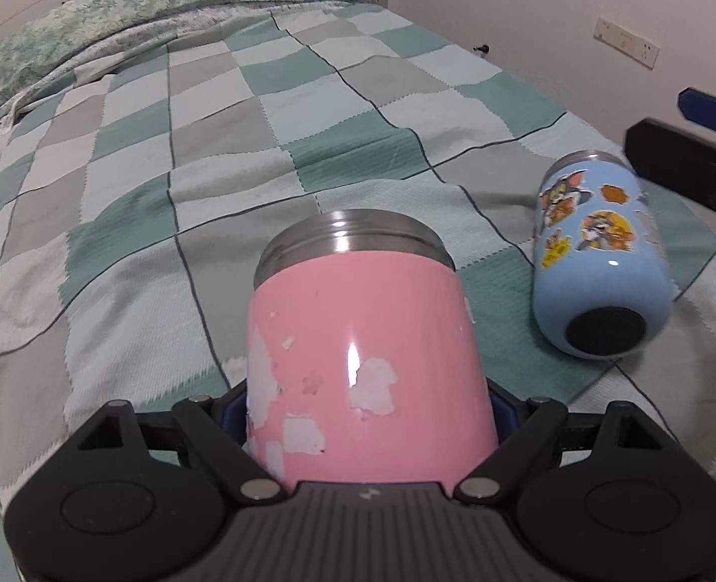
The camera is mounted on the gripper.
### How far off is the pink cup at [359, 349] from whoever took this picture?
Estimated at 89 mm.

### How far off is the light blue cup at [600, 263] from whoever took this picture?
Estimated at 146 mm.

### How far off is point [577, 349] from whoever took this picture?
Estimated at 178 mm.

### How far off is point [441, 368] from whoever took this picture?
Estimated at 90 mm.

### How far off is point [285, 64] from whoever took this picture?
Estimated at 408 mm.

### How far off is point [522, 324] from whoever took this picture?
Estimated at 203 mm.

